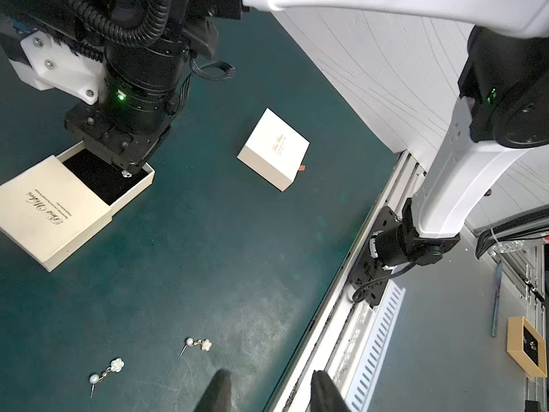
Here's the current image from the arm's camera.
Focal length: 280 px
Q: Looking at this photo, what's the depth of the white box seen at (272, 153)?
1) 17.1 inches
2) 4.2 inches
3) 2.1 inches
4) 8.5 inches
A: 1
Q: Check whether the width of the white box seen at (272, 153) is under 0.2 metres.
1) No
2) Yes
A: 2
